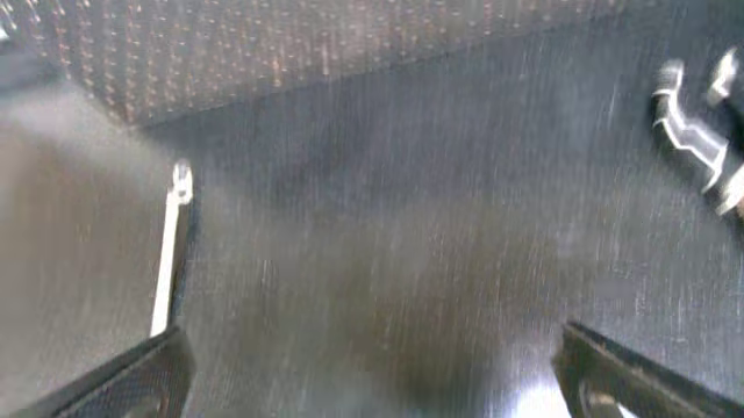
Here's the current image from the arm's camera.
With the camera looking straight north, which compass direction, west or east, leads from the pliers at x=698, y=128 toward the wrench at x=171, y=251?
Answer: West.
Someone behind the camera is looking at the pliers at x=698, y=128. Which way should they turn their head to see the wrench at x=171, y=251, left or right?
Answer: Left.
